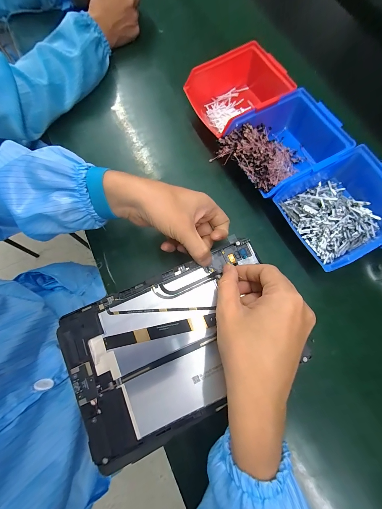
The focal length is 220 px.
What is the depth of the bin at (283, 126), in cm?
32.9
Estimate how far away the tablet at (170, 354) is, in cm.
24.1
